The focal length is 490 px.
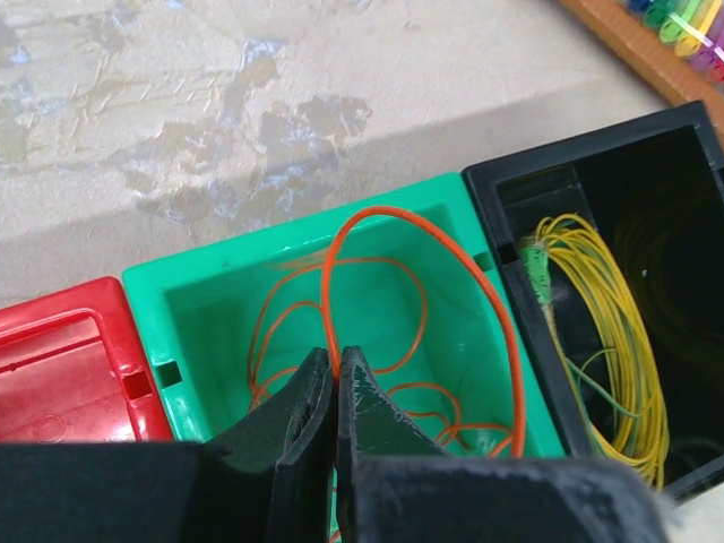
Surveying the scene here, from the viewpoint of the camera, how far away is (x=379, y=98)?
0.262 m

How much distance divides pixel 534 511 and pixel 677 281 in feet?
0.826

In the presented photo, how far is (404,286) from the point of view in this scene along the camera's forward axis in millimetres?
240

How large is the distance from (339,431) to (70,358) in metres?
0.176

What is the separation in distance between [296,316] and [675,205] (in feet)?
0.609

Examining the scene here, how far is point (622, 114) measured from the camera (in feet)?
0.965

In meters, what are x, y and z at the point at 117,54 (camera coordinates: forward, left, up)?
(0.236, 0.119, 0.105)

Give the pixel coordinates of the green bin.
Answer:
(207, 311)

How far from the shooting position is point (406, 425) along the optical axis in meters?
0.086

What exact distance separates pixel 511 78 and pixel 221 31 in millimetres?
163

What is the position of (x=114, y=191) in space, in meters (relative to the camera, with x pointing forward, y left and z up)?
(0.227, 0.115, 0.037)

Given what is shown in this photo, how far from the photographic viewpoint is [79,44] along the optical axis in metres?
0.233

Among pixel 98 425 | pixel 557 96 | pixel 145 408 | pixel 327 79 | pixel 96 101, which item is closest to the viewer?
pixel 145 408

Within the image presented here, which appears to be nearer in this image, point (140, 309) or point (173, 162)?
point (140, 309)

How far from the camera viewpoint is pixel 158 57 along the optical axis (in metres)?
0.240

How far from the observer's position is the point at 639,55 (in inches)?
10.81

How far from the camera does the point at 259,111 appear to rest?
24.7 cm

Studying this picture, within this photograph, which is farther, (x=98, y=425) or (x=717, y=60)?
(x=717, y=60)
